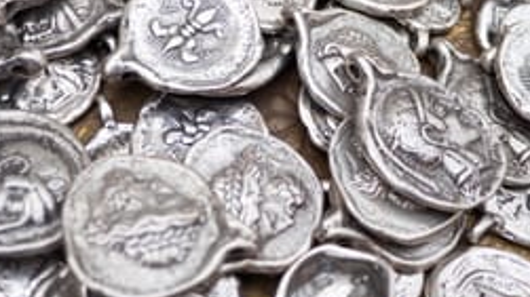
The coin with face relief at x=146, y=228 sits 19 cm from the camera.
